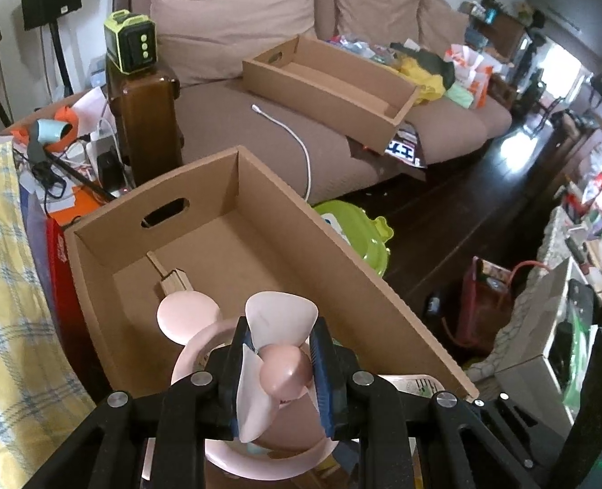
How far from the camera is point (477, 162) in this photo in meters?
1.508

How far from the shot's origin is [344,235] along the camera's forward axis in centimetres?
51.1

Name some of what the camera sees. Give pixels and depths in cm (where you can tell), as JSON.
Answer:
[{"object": "white cable", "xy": [295, 136]}, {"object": "brown sofa", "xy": [237, 18], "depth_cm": 53.8}, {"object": "open cardboard box", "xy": [264, 199], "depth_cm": 33.1}]

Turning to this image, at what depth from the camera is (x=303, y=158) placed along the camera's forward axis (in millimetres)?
495

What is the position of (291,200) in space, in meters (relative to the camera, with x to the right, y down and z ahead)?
(-0.010, -0.046, 0.288)

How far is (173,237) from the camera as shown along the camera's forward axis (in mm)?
356

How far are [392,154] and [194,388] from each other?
1.997ft

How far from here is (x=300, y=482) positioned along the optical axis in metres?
0.204

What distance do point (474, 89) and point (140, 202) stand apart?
1236mm

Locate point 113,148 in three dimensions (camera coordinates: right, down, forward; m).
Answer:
(-0.302, -0.161, 0.361)

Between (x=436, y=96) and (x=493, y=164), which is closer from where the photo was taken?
(x=436, y=96)

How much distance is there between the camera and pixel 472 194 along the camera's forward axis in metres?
1.278

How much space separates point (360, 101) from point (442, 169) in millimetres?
941

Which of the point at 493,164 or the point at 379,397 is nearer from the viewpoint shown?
the point at 379,397

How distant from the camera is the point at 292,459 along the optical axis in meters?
0.087

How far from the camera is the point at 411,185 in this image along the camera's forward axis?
117.1 cm

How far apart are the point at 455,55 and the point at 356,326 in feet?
3.842
